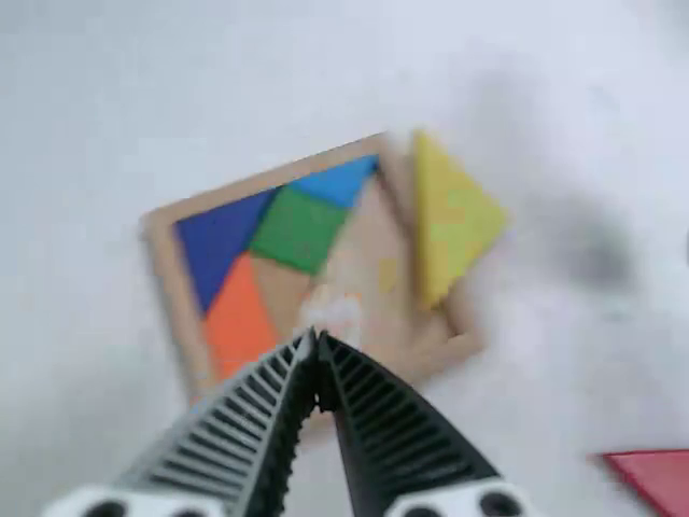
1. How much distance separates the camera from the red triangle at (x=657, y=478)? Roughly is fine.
Somewhere near 21 cm.
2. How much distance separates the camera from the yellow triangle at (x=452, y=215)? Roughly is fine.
Somewhere near 23 cm.
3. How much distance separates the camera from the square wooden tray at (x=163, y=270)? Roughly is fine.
Somewhere near 22 cm.
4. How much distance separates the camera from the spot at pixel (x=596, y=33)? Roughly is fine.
Somewhere near 29 cm.
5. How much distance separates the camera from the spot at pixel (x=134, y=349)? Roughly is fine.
Somewhere near 21 cm.
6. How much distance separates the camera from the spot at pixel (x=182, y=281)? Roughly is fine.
Somewhere near 22 cm.
